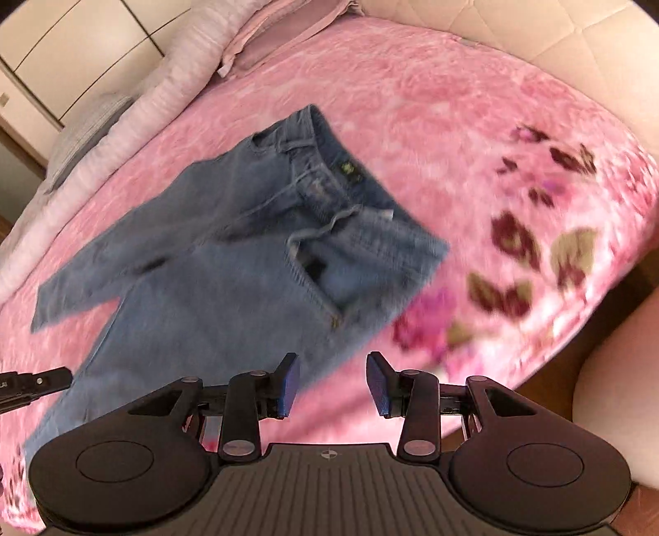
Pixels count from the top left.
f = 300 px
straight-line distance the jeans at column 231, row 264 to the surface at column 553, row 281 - 33.1cm.
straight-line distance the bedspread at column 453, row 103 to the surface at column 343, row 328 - 34.4cm.
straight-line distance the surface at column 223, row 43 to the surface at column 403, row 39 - 43.7cm.
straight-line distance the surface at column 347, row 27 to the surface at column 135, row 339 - 86.2cm.
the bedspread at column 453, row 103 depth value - 34.6cm.
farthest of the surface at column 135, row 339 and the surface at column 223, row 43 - The surface at column 223, row 43.
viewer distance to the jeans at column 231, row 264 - 33.5cm.
